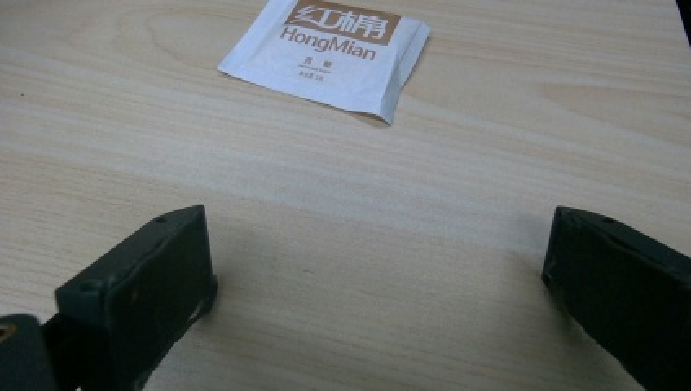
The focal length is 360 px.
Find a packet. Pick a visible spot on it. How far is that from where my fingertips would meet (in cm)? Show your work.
Where the fingertips would meet: pixel (372, 215), depth ≈ 11.2 cm
Packet: pixel (326, 52), depth ≈ 13.2 cm
Ahead = object depth - fingertip depth = 13.2 - 11.2 = 2.0 cm
Right of the fingertips ≈ -1.6 cm
Down from the fingertips ≈ -6.0 cm
Total distance = sqrt(ahead^2 + right^2 + down^2) = sqrt(2.0^2 + (-1.6)^2 + (-6.0)^2) = 6.5 cm
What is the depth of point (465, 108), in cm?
12.3
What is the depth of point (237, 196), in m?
0.109
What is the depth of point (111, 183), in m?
0.111
